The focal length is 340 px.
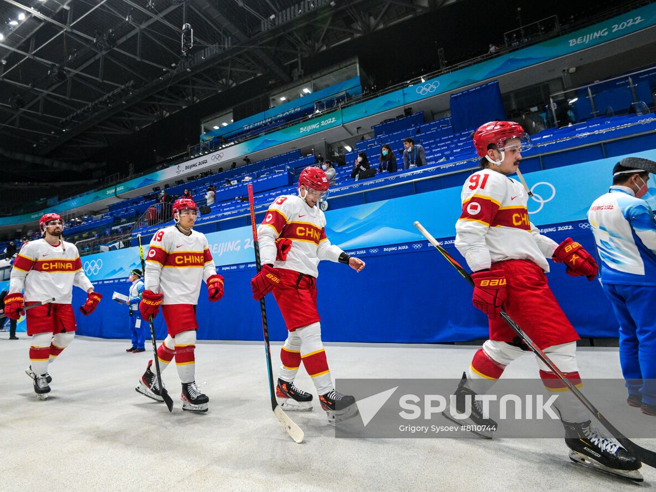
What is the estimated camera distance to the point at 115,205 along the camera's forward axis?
2424 cm

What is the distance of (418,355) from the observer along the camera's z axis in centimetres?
481

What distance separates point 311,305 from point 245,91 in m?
25.4

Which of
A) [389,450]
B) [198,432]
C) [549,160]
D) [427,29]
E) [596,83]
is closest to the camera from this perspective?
[389,450]

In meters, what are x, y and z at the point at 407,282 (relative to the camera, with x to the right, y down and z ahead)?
(1.32, 0.60, 5.81)

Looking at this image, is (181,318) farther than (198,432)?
Yes

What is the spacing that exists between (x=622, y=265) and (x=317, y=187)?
7.53ft

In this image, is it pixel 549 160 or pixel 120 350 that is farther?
pixel 120 350

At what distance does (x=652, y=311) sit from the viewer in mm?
2408

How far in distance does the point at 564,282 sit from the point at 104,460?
5.52 m

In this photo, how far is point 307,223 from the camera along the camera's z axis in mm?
2920

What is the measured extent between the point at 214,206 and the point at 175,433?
11.5 metres

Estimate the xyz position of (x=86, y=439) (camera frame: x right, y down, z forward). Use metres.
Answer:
(-1.64, 1.31, 2.22)

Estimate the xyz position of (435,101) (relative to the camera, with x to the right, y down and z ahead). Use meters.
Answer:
(4.60, -6.27, 15.11)

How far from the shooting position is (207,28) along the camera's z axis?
1910 cm

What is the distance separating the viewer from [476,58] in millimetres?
14025

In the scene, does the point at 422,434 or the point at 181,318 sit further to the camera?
the point at 181,318

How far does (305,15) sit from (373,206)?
649 inches

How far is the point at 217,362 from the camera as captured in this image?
514cm

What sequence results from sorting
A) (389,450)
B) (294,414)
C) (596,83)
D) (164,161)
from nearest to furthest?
(389,450)
(294,414)
(596,83)
(164,161)

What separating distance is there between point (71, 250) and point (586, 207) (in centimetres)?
668

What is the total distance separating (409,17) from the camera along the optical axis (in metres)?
19.0

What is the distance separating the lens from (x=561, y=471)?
1699 mm
